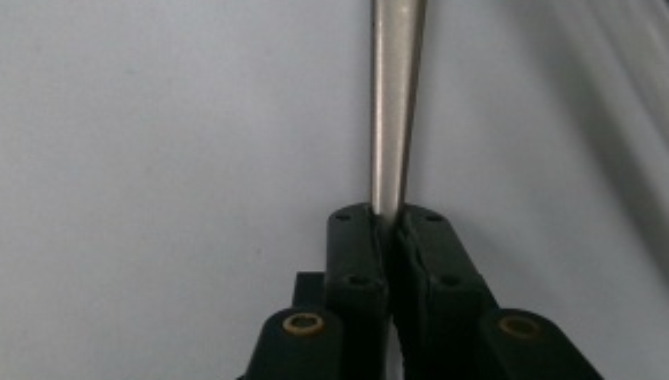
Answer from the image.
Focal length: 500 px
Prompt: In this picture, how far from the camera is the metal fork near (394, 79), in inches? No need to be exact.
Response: 4 in.

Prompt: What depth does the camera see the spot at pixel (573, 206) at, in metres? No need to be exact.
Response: 0.11 m.

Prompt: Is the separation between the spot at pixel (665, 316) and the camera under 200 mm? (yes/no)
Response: Yes.

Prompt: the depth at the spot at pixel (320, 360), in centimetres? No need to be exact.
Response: 6 cm.

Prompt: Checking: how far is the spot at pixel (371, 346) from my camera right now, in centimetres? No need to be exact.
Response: 7 cm.

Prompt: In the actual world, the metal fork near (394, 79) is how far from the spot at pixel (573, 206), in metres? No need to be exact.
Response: 0.05 m.

